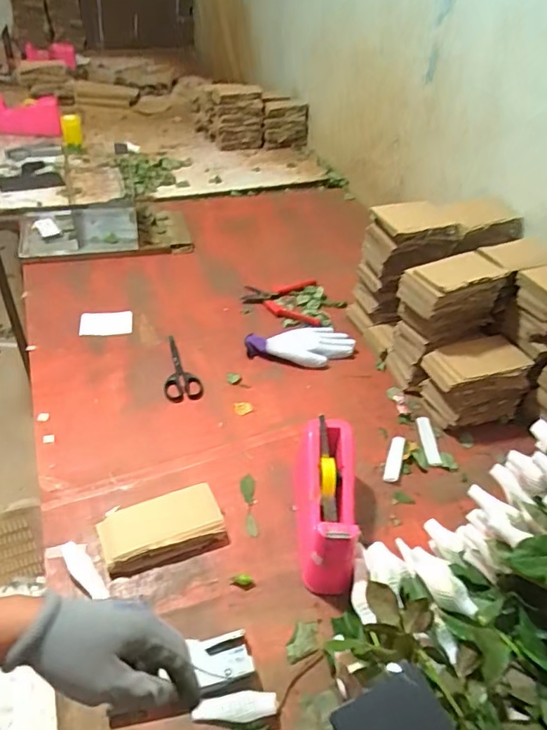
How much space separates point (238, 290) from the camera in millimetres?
1143

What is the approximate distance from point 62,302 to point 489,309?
0.844 m

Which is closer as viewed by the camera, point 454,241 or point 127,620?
point 127,620

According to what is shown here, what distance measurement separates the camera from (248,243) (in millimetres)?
1314

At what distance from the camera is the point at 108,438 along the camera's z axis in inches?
31.97

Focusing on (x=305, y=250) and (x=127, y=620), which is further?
(x=305, y=250)

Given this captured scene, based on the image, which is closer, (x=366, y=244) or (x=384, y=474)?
(x=384, y=474)

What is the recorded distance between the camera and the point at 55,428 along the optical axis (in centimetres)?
81.7

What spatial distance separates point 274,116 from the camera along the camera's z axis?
1680 millimetres

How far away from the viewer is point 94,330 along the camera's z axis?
98.6 centimetres

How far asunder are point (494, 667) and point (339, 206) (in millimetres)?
1267

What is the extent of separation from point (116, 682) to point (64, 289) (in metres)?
0.889

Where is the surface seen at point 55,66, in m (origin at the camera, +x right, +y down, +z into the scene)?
(-0.634, -0.868, 1.517)

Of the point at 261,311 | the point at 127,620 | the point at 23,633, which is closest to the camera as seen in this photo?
the point at 23,633

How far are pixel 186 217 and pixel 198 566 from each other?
0.896m

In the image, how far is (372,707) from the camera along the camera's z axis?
1.339 feet

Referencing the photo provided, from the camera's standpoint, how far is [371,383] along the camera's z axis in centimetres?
95.0

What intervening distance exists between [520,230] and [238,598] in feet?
2.723

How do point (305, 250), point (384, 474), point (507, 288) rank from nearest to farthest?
1. point (384, 474)
2. point (507, 288)
3. point (305, 250)

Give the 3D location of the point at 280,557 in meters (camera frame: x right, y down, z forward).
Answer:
(0.010, 0.252, 0.683)

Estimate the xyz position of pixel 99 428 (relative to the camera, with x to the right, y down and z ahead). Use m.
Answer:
(-0.275, 0.100, 0.823)

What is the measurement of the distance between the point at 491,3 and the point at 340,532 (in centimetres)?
100.7

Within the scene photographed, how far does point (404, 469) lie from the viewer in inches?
31.71
